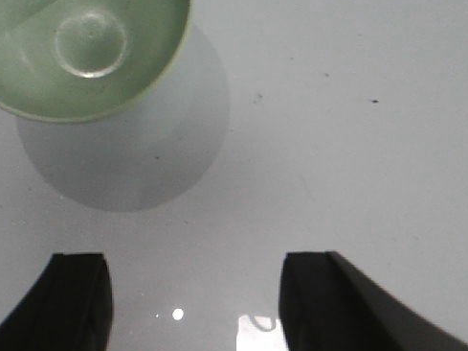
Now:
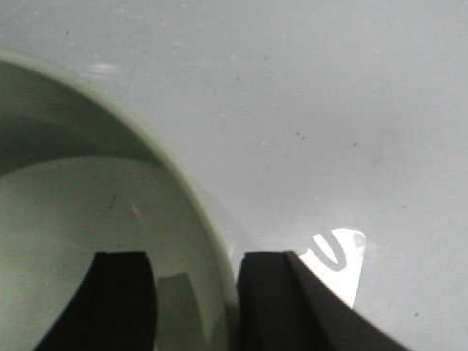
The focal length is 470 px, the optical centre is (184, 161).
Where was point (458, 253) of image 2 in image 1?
[310, 29]
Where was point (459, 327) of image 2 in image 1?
[316, 69]
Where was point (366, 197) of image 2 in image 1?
[260, 3]
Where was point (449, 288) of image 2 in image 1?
[308, 48]
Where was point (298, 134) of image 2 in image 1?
out of view
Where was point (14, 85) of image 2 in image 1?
out of view
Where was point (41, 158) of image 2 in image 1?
out of view
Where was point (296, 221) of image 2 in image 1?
[225, 18]
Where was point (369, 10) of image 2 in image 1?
out of view
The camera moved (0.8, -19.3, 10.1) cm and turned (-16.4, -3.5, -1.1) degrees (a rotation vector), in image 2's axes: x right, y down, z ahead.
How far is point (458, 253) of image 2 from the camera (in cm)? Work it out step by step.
In image 1: (310, 29)
Lens distortion: small
Without the rotation = (310, 29) rotated by (16.4, 3.5, 1.1) degrees = (366, -135)
Shift in y = -135 - 253 = -388 px
Pixels from centre = -135 - 161 = -296 px
Depth = (focal length · move down - pixels from centre · move ahead) / shift = (470 · (-19.3) - (-296) · 10.1) / (-388) = (-9071 - (-2989.6)) / (-388) = -6081.4 / (-388) = 15.7 cm
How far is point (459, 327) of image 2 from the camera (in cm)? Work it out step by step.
In image 1: (316, 69)
Lens distortion: small
Without the rotation = (316, 69) rotated by (16.4, 3.5, 1.1) degrees = (367, -84)
Shift in y = -84 - 327 = -411 px
Pixels from centre = -84 - 161 = -245 px
Depth = (focal length · move down - pixels from centre · move ahead) / shift = (470 · (-19.3) - (-245) · 10.1) / (-411) = (-9071 - (-2474.5)) / (-411) = -6596.5 / (-411) = 16.0 cm
